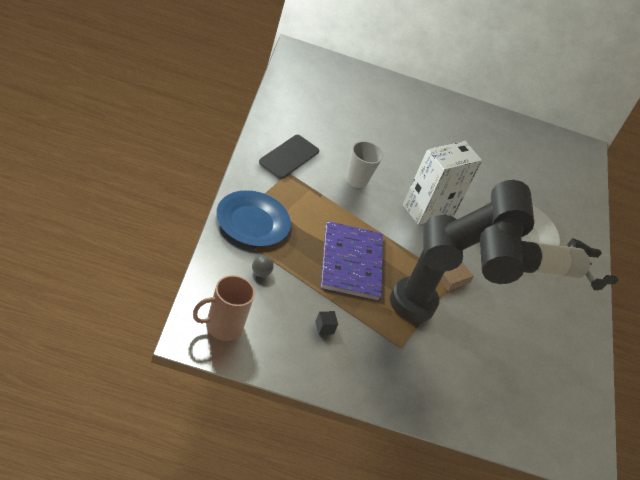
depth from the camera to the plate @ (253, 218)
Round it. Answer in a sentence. In camera coordinates, the plate @ (253, 218) has a depth of 2.1 m.
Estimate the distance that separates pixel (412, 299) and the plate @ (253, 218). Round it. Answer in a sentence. The actual distance between pixel (412, 299) and the plate @ (253, 218) is close to 0.4 m.
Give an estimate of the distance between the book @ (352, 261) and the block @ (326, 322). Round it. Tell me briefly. Straight-line distance, the book @ (352, 261) to the block @ (326, 322): 0.2 m.
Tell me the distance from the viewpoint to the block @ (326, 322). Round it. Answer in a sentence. The distance between the lens and the block @ (326, 322) is 1.9 m.
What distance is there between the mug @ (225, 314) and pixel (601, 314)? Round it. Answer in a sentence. As the crow flies, the mug @ (225, 314) to pixel (601, 314) is 0.9 m.
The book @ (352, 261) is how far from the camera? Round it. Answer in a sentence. The camera is separated from the book @ (352, 261) by 2.1 m.
